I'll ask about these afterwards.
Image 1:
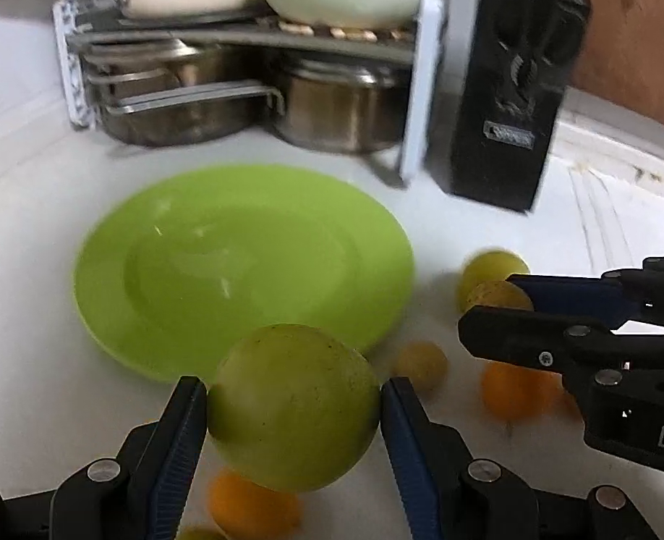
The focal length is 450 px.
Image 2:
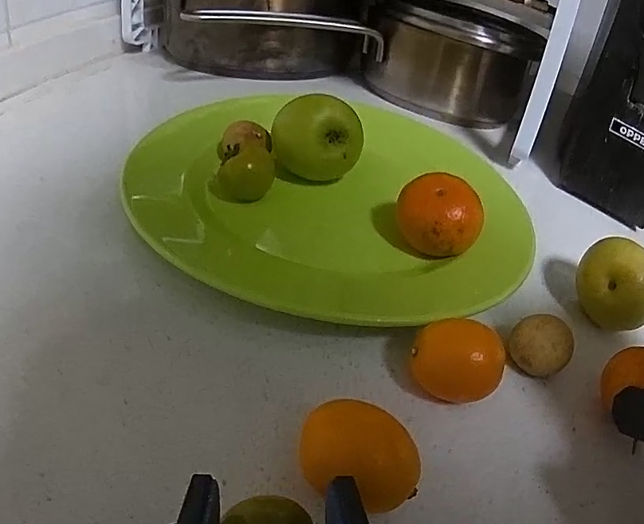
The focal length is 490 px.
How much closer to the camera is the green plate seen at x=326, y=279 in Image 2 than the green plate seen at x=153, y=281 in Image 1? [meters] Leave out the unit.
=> 0.063
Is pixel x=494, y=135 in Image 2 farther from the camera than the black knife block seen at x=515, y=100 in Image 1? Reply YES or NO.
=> YES
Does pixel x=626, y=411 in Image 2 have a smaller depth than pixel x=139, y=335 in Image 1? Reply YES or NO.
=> YES
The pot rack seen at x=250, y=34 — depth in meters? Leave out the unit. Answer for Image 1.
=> 0.335
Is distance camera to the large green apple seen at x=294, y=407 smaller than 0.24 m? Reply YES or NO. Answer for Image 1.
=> YES
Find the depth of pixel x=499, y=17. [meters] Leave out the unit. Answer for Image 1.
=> 0.279
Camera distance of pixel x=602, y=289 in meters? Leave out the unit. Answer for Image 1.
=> 0.143
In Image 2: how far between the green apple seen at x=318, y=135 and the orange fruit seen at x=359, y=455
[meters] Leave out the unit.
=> 0.174
